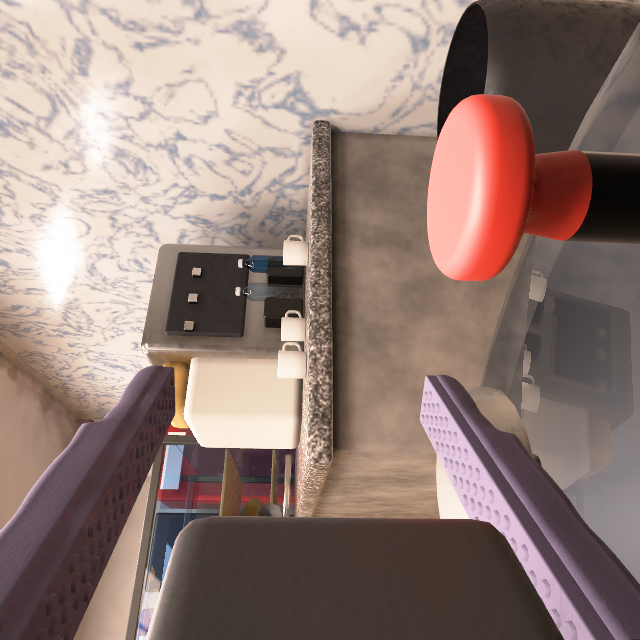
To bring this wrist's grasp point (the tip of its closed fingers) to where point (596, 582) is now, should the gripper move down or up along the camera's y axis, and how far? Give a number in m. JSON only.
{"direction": "down", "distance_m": 0.019}

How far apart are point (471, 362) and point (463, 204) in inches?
59.69

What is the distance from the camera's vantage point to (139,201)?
91.69 inches

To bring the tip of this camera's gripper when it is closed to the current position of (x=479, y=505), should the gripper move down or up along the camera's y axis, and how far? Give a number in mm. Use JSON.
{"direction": "down", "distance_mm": 18}

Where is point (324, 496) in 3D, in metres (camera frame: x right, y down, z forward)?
(0.019, 0.733, 2.103)

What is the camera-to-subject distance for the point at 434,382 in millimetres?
161

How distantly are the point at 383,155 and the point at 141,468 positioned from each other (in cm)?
193.7

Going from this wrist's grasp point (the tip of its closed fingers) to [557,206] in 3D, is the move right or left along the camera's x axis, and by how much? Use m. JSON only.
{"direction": "right", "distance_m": 0.052}

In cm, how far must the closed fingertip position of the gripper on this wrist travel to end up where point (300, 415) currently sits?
187.9

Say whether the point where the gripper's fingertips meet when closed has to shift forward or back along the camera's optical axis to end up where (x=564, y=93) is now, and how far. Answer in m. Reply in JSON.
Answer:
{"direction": "forward", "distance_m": 1.052}

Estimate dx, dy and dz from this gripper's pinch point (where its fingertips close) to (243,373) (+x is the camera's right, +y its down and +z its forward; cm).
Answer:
(-30.5, 19.3, 189.4)

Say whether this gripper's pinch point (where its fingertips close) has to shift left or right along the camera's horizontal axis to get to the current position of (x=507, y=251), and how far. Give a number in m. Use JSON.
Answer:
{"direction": "right", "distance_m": 0.040}

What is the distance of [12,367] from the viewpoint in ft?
13.686

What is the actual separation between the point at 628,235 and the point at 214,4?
176.5 cm

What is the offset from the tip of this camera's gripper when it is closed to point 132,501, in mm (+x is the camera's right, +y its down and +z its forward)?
(-37, 18, -49)

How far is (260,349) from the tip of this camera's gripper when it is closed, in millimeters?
1916

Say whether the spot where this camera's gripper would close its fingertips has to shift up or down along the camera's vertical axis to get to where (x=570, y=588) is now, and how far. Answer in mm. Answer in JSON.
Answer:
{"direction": "down", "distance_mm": 20}

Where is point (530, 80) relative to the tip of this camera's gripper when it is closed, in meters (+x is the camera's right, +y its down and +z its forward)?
(0.508, -0.595, 1.040)

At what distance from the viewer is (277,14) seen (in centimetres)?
156.8

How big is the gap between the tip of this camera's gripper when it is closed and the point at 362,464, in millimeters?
1464
